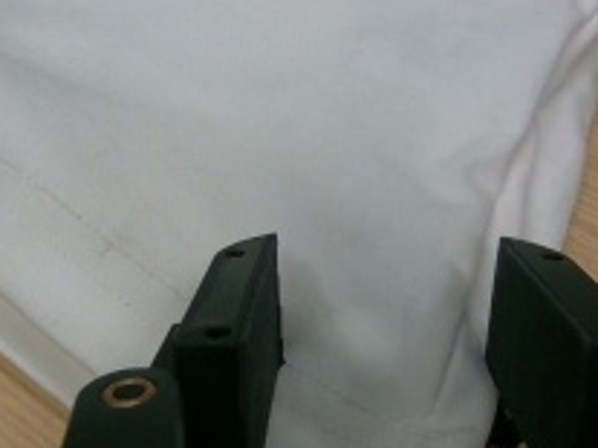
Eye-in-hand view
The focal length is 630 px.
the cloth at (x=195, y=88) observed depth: 0.128 m
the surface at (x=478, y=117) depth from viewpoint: 0.129 m
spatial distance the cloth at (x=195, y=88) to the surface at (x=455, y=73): 0.056 m
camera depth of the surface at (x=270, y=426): 0.091 m
